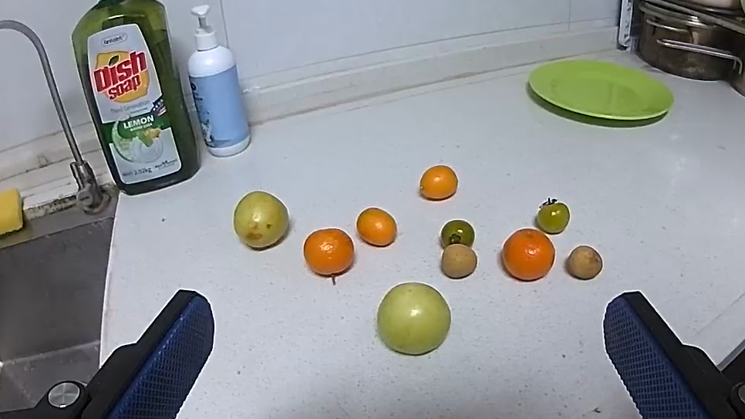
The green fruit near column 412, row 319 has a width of 4.8 centimeters.
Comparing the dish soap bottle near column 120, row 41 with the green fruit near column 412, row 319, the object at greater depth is the dish soap bottle.
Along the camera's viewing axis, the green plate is 68.4 centimeters out.
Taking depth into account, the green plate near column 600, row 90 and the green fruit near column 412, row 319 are 53.0 centimeters apart.
